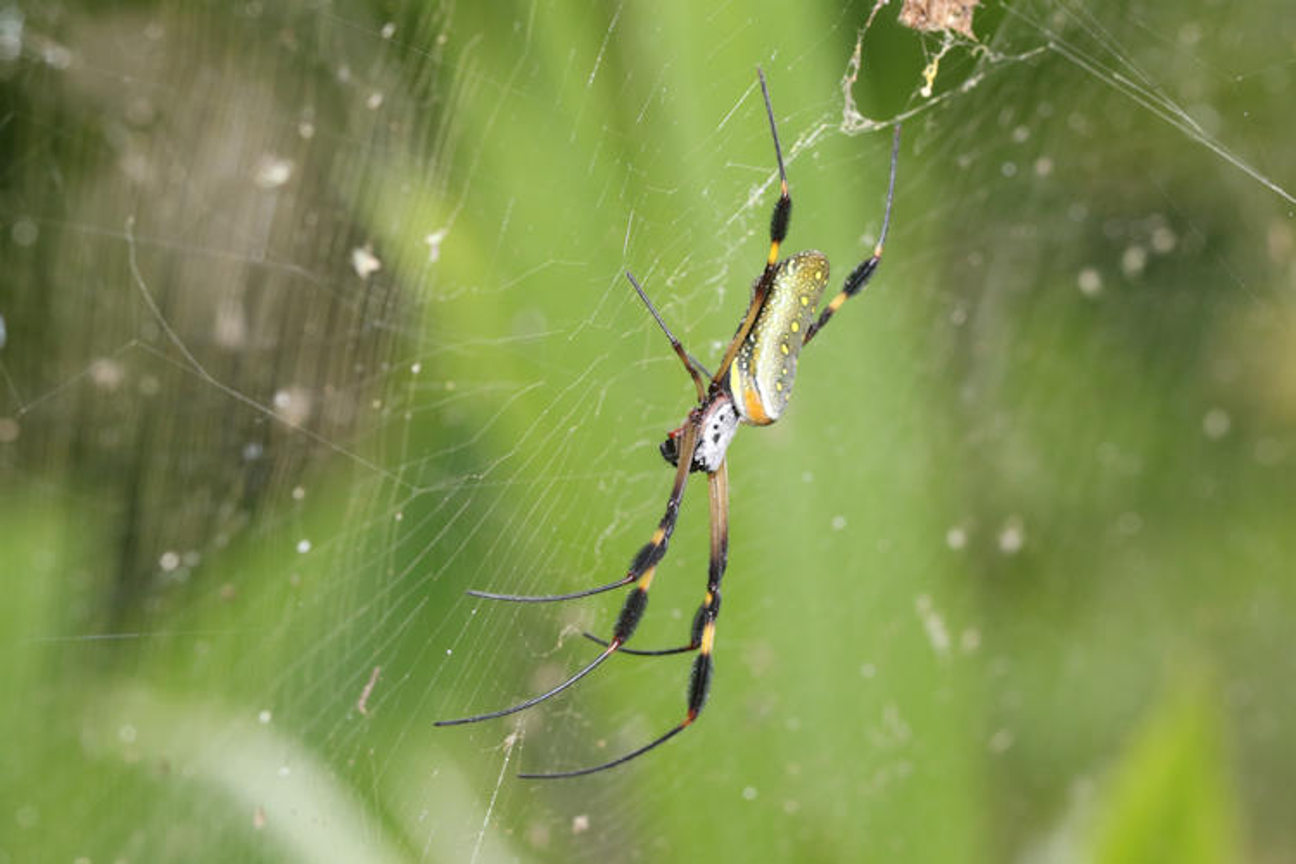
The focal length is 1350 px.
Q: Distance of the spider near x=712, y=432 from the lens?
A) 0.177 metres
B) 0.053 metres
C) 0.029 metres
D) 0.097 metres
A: A
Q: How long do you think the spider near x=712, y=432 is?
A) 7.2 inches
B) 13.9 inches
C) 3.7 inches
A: C
